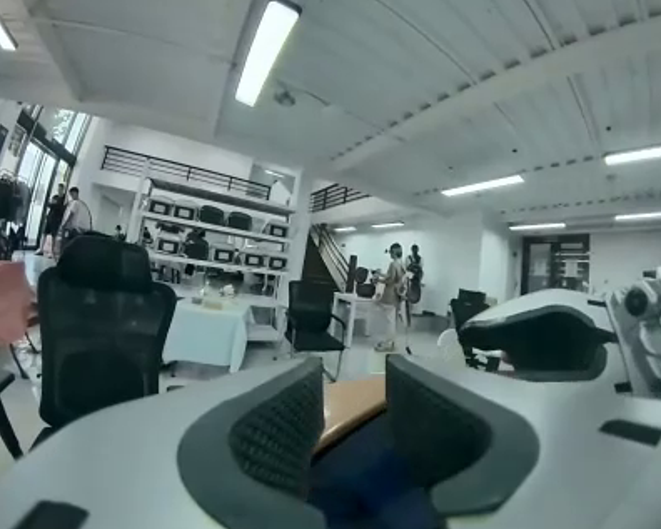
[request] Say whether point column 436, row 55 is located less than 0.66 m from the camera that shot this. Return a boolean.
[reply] false
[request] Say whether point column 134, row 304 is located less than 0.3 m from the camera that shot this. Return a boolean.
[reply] false
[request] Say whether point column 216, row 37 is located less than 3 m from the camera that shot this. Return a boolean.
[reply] true
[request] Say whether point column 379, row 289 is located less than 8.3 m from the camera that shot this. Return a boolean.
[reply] true
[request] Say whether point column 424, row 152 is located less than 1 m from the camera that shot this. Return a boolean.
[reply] false
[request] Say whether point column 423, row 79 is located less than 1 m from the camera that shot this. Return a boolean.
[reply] false
